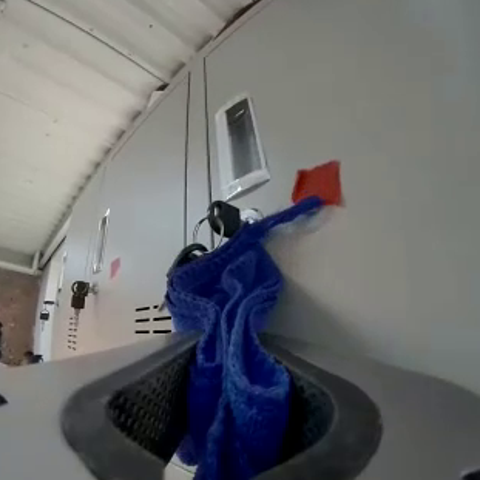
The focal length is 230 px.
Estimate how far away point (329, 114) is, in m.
0.135
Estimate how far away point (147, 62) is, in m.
1.217
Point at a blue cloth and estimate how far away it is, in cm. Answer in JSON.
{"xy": [230, 361], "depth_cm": 8.7}
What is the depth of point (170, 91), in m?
0.336
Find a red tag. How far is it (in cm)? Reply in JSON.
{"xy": [318, 182], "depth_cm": 12.9}
